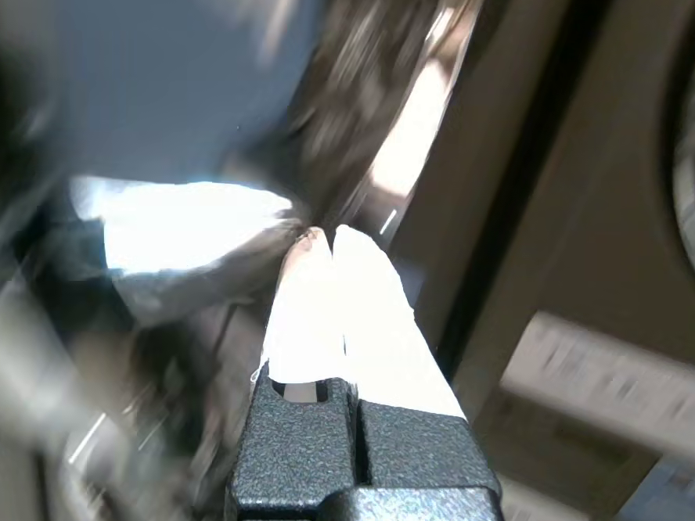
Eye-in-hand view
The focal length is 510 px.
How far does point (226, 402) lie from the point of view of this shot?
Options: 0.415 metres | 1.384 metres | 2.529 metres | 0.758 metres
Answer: 0.758 metres
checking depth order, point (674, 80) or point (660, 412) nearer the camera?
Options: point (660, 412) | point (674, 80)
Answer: point (674, 80)
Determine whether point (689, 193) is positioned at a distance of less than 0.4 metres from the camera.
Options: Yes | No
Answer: No
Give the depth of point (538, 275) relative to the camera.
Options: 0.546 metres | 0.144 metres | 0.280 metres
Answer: 0.546 metres
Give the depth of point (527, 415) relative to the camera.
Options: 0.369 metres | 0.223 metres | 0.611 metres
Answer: 0.611 metres
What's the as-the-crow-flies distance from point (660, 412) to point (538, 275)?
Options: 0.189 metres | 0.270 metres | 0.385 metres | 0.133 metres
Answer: 0.189 metres
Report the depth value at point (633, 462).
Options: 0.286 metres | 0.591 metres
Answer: 0.591 metres
